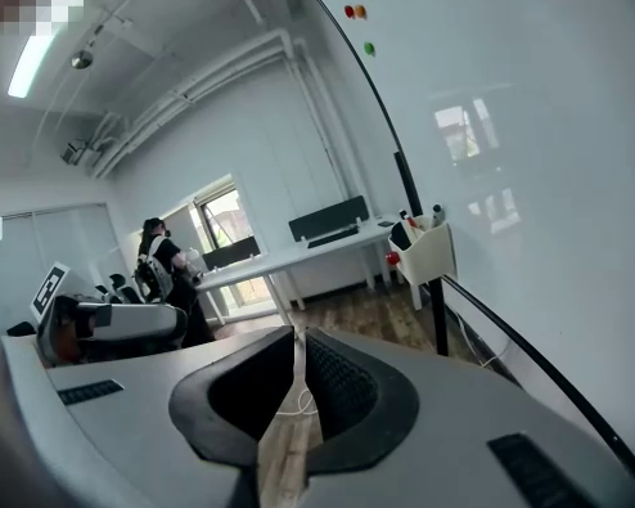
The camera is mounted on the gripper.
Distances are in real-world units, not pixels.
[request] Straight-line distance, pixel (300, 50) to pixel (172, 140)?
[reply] The distance is about 1.95m.
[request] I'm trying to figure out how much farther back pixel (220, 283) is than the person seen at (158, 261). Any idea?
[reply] Roughly 0.31m.
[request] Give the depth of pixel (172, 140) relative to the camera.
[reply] It's roughly 1.89m from the lens.
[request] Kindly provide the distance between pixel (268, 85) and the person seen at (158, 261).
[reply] roughly 2.14m
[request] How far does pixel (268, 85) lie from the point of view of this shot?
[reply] Somewhere near 1.65m.
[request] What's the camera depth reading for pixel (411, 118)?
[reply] About 0.30m.
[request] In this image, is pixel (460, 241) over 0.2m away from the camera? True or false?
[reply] true
